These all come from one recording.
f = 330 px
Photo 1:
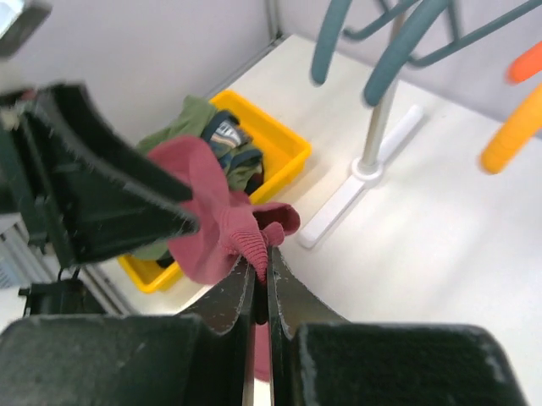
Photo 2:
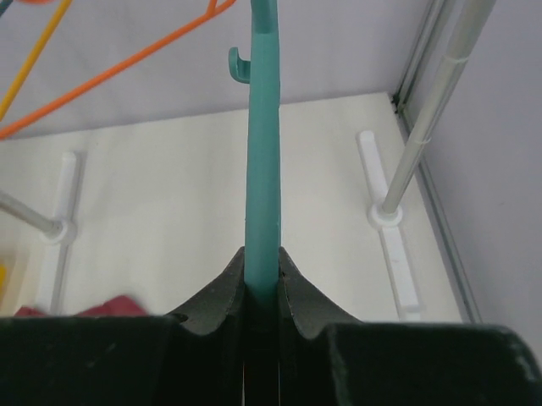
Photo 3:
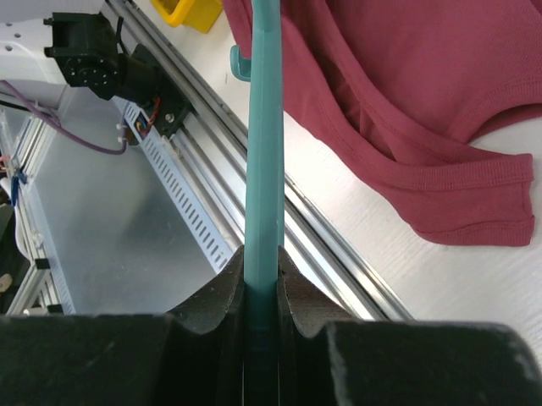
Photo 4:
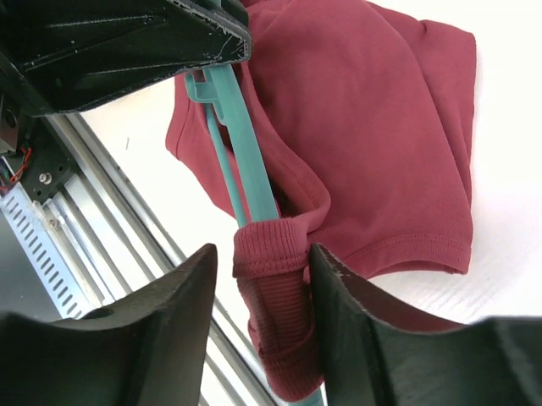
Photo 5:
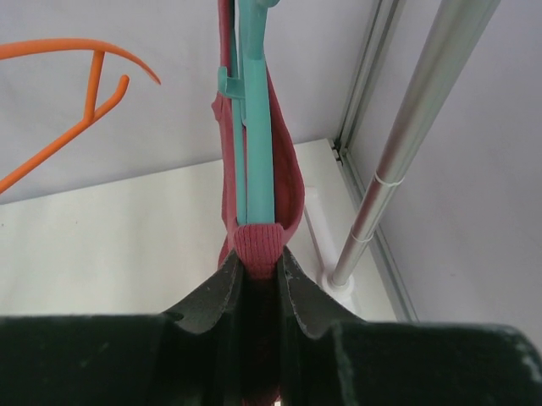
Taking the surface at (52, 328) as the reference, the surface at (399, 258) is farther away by 56 cm.
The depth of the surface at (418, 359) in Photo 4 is 5 cm.
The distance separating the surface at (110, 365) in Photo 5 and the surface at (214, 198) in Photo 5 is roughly 62 cm.
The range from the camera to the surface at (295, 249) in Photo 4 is 12 cm.
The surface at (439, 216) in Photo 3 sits 25 cm from the camera.
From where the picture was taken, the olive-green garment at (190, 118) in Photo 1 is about 58 cm away.
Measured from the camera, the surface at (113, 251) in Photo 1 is 21 cm away.
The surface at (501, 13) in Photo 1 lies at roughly 52 cm from the camera.
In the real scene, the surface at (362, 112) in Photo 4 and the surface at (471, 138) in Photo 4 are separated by 8 cm, point to point.
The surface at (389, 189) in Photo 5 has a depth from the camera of 24 cm.
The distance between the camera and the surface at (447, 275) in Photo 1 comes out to 51 cm.
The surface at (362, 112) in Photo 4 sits 26 cm from the camera.
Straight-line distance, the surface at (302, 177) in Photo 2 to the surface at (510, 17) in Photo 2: 39 cm.
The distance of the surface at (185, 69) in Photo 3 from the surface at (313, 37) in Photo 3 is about 24 cm.
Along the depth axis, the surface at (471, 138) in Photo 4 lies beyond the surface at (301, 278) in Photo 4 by 13 cm.
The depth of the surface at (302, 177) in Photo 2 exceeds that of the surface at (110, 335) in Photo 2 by 63 cm.
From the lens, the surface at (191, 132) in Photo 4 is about 28 cm away.
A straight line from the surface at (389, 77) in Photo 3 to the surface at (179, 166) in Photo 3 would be 31 cm long.
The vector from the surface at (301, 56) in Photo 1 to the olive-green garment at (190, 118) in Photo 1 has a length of 38 cm.
